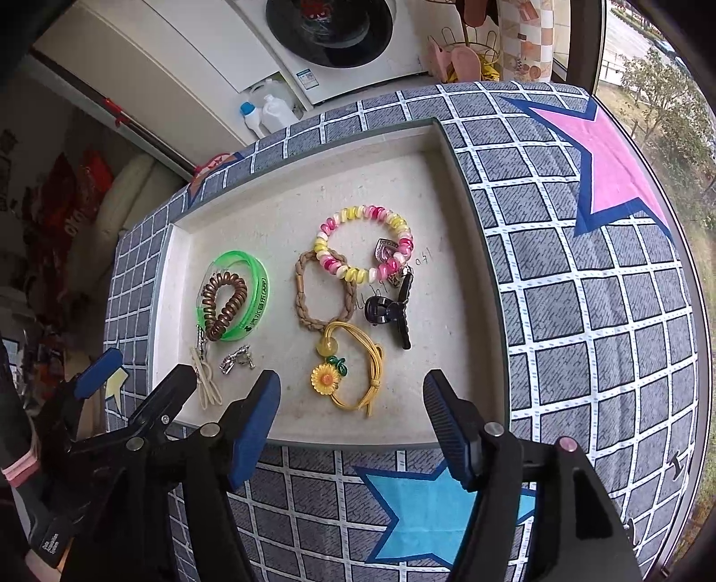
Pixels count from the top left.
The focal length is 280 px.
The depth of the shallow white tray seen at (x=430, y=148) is 18.7 cm.
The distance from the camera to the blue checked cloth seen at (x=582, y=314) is 12.7 cm.
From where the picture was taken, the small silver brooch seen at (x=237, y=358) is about 20.3 cm away.
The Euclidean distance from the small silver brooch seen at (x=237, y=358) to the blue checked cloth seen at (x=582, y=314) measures 24.9 cm.
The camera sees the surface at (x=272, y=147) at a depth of 25.9 cm.
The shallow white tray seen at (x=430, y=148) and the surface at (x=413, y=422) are 20.0 cm apart.
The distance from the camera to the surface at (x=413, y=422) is 15.3 cm.
